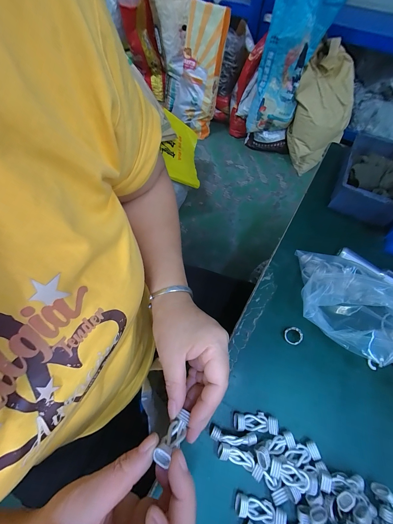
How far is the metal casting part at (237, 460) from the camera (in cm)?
21.6
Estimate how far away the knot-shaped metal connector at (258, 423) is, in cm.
22.9
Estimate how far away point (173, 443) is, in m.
0.17
